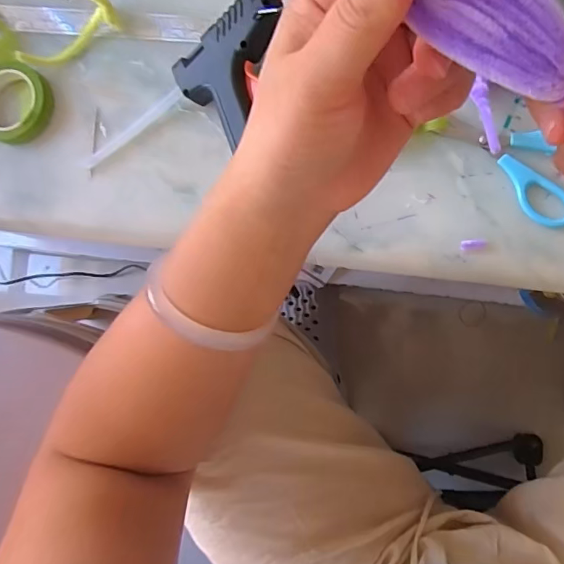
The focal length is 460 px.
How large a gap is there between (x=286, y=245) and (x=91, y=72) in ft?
0.94

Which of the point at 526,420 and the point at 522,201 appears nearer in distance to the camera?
the point at 522,201

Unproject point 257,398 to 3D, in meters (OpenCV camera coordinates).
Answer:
(-0.012, 0.088, 0.359)

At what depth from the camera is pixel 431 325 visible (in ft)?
4.04

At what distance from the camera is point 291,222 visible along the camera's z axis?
8.23 inches

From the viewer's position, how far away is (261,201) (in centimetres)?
19.7

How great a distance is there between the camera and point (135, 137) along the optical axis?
396 millimetres

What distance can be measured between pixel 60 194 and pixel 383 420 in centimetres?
60.7

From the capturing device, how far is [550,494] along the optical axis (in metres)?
0.41

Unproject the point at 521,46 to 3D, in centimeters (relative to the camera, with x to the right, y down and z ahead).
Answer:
(7.5, -7.3, 13.0)

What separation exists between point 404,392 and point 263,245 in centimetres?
75.2

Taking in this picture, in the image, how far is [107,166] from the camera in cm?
39.9

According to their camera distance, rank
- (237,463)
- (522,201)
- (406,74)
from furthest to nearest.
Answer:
1. (237,463)
2. (522,201)
3. (406,74)

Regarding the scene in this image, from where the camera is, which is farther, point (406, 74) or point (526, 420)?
point (526, 420)

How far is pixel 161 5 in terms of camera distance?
398 mm

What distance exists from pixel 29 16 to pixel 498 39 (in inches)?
16.79

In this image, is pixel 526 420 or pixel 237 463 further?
pixel 526 420

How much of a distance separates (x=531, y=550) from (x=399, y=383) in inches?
21.25

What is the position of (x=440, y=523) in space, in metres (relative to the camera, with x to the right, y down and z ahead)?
(0.158, 0.233, 0.424)

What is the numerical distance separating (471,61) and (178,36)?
320 millimetres

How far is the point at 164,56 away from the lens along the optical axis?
398 millimetres

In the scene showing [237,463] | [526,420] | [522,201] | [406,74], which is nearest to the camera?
[406,74]

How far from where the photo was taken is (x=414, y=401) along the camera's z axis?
0.84 m
